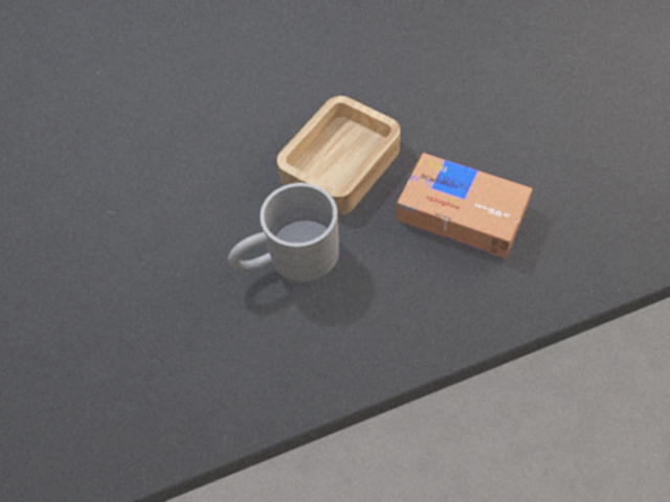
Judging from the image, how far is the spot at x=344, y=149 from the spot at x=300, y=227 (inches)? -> 4.5 inches
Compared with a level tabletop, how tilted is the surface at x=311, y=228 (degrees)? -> 0 deg
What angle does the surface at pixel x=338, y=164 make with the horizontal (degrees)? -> 0 deg
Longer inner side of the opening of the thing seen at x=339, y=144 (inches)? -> 4.1 inches
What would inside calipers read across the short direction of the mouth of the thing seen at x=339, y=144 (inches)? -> 3.0 inches
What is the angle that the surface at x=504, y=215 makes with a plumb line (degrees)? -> 90 deg
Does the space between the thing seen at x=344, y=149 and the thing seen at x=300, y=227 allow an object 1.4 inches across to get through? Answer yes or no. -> no
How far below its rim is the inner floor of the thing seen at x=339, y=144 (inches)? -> 1.0 inches
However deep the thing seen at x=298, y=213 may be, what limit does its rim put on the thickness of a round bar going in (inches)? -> 2.7 inches
